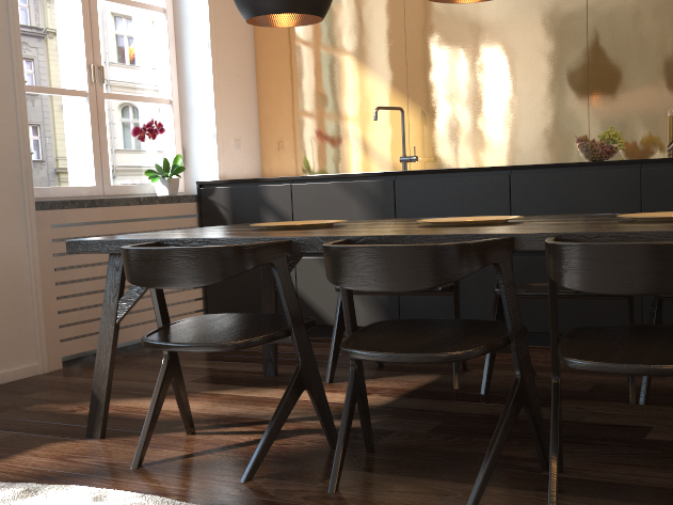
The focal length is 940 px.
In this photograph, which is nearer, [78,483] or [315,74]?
[78,483]

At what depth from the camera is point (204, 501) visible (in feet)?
8.22

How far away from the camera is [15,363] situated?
440cm

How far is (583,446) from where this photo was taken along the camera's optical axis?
9.25ft

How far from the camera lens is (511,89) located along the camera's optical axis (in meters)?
5.27

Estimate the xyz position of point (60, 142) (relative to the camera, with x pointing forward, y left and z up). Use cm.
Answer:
(5777, 1650, 654)

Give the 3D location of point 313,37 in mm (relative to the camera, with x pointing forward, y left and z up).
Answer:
(5874, 140, 1312)

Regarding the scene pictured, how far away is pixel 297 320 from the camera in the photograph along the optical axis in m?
2.81

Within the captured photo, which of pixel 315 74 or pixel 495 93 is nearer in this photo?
pixel 495 93

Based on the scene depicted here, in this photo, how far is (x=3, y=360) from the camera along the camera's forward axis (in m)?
4.34

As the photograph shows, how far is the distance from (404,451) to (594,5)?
3.09 m

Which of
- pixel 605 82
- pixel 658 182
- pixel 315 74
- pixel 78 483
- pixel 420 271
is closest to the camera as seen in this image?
pixel 420 271

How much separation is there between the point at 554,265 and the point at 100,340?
5.63ft

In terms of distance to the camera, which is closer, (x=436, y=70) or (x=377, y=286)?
(x=377, y=286)

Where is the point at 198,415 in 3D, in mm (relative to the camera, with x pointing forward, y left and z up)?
(3492, 508, -605)

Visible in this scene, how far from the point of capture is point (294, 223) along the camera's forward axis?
358cm

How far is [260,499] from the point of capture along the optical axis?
98.3 inches

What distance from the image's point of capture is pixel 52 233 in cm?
459

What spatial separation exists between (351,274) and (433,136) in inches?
129

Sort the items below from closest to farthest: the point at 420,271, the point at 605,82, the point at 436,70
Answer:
the point at 420,271, the point at 605,82, the point at 436,70

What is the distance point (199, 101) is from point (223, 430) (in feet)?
9.68

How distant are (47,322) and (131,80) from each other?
156ft

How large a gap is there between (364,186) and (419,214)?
13.8 inches
